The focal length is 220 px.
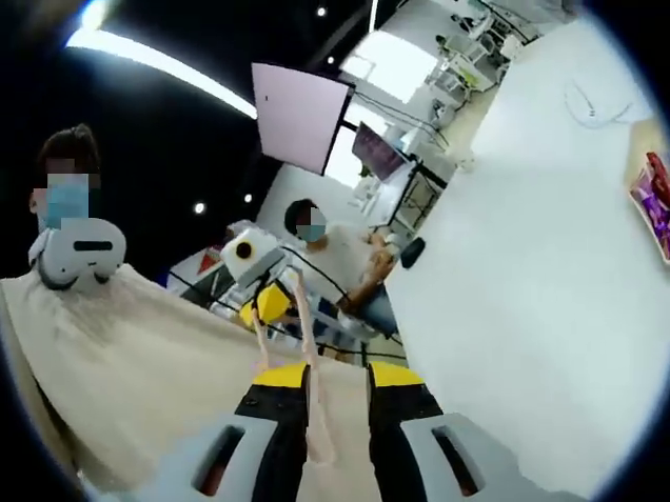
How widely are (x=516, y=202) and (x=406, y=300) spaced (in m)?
0.36

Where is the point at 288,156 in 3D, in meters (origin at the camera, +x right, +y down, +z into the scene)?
(-0.237, -0.481, 1.043)

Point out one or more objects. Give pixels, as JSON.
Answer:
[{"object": "tray", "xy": [653, 199]}]

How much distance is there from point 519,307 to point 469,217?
0.28 meters

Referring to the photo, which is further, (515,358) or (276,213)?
(276,213)

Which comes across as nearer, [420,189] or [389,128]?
[420,189]

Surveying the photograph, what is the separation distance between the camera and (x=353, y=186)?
4531mm

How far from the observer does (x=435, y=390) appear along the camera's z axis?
273mm

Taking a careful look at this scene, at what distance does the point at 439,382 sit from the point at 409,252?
39.9cm

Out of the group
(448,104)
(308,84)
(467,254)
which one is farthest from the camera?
(448,104)

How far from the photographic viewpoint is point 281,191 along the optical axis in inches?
187.11

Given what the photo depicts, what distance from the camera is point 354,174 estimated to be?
4449 millimetres

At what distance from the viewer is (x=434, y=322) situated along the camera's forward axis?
38.4 centimetres

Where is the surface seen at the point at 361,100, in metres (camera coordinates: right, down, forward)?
(0.562, -3.268, 4.016)

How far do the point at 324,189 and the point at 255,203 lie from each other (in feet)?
5.00

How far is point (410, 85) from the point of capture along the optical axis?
3.71m

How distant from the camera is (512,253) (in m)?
0.27

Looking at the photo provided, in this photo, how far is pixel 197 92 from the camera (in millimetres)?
1656
